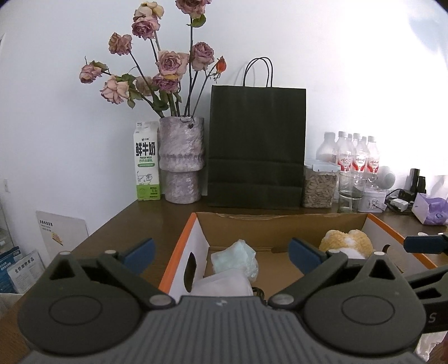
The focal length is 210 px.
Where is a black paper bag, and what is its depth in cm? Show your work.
Position in the image: (256, 148)
Endpoints: (209, 130), (305, 134)
Apparent size = sqrt((305 - 209)^2 + (134 - 130)^2) = 96 px
Physical size: about 25.0 cm
Distance = focal length * physical size / apparent size = 210 * 25.0 / 96 = 54.7 cm
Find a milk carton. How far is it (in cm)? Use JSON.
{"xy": [147, 162], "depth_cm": 58.4}
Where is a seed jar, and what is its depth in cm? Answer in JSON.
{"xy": [319, 185], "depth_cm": 54.1}
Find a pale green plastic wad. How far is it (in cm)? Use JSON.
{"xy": [235, 260], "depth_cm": 24.7}
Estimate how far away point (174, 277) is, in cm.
19.2
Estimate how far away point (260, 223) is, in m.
0.34
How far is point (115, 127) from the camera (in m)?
0.66
